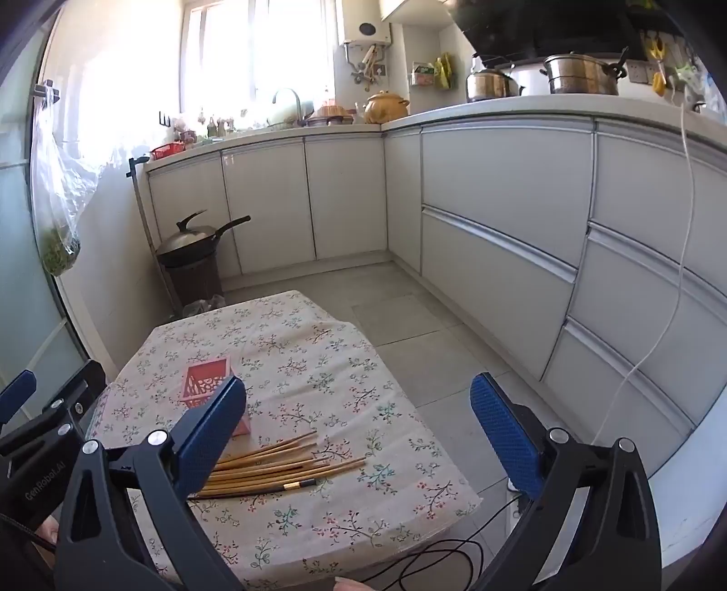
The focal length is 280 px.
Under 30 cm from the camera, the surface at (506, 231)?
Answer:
No.
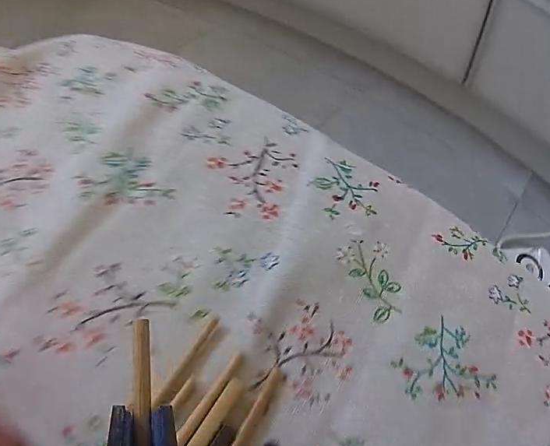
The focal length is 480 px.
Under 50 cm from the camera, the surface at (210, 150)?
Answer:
Yes.
